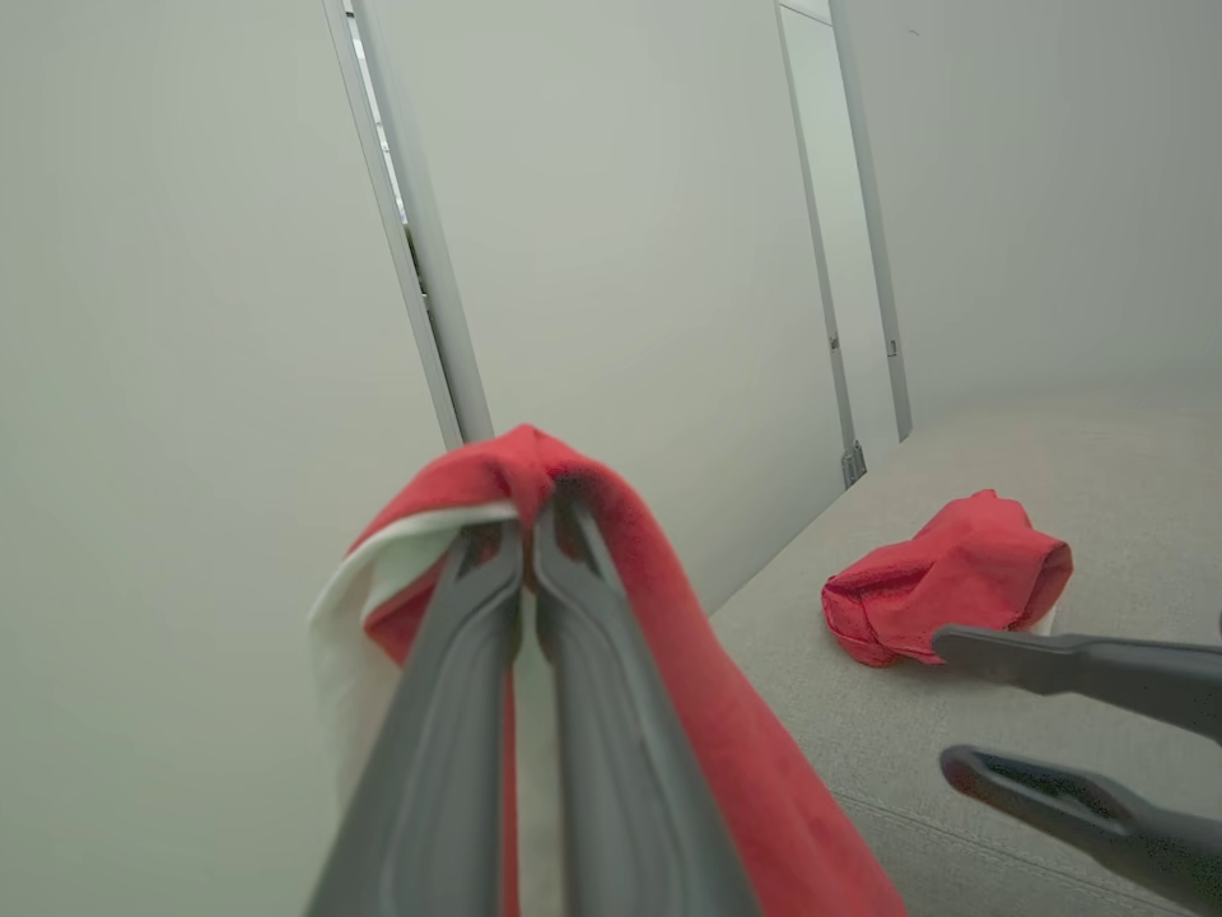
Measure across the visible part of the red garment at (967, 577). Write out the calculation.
True size ≈ 17.1 cm
Edge pixels: (848, 653), (1040, 532)
Size in the image = sqrt((1040 - 848)^2 + (653 - 532)^2) = 227 px
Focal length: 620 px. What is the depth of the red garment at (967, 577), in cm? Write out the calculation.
Distance = focal length * true size / size in the image = 620 * 17.1 / 227 = 46.7 cm
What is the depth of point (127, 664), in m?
0.516
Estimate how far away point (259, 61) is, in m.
0.588
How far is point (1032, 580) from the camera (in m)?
0.418
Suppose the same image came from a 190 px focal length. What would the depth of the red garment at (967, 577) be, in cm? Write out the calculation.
Distance = focal length * true size / size in the image = 190 * 17.1 / 227 = 14.3 cm
